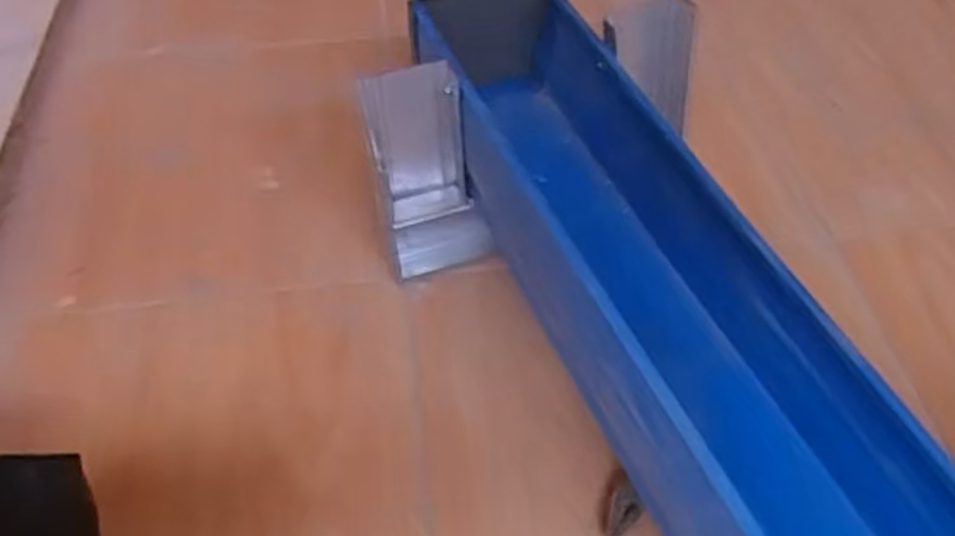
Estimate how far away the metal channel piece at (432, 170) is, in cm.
79.5
